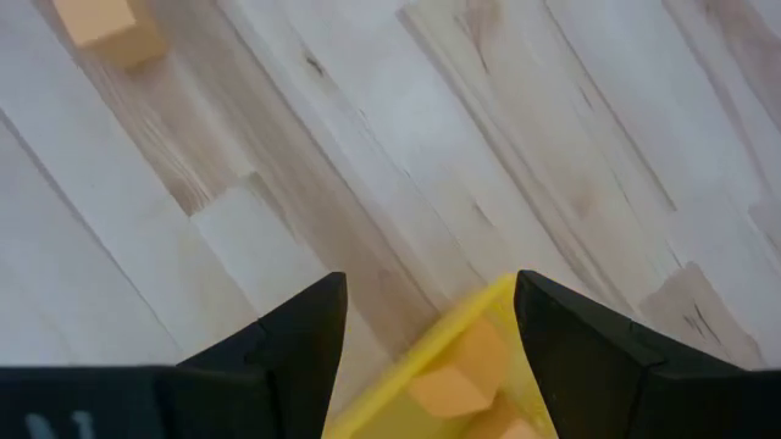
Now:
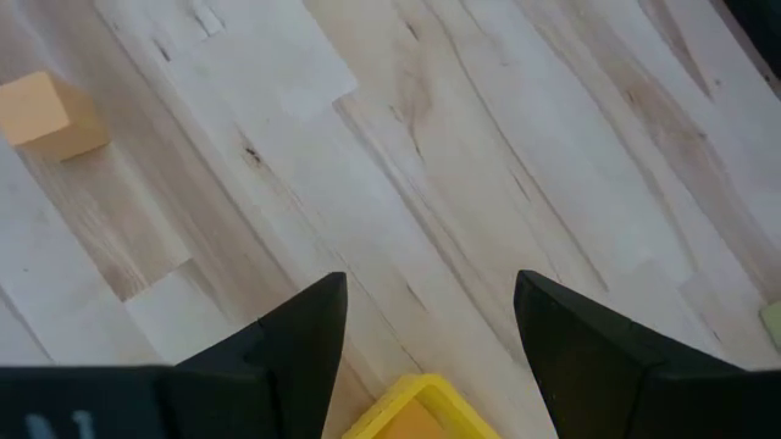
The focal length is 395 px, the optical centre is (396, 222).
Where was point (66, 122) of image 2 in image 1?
[131, 21]
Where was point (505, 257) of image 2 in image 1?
[571, 172]
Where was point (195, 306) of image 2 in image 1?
[262, 222]
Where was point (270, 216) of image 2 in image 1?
[335, 131]
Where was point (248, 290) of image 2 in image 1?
[314, 206]
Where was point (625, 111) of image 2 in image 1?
[701, 24]
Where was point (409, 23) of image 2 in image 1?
out of view
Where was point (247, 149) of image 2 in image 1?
[308, 59]
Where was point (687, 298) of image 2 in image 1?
[756, 219]
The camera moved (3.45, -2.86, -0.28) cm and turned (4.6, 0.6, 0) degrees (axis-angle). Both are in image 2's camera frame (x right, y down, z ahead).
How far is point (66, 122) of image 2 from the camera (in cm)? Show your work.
Same point in image 1: (131, 21)
Lens distortion: small
With the camera's turn undone = (131, 21) rotated by (-4.6, -0.6, 0) degrees = (135, 58)
Shift in x = 135 - 66 = 69 px
Pixels from centre = 135 - 396 = -261 px
Depth = (focal length × move right - pixels from centre × move ahead) / shift = (395 × 3.45 - (-261) × (-0.28)) / 69 = (1362.75 - 73.08) / 69 = 1289.67 / 69 = 18.7 cm
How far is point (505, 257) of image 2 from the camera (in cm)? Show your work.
Same point in image 1: (571, 172)
Lens distortion: small
With the camera's turn undone = (571, 172) rotated by (-4.6, -0.6, 0) degrees = (565, 204)
Shift in x = 565 - 505 = 60 px
Pixels from centre = 565 - 396 = 169 px
Depth = (focal length × move right - pixels from centre × move ahead) / shift = (395 × 3.45 - 169 × (-0.28)) / 60 = (1362.75 - (-47.32)) / 60 = 1410.07 / 60 = 23.5 cm
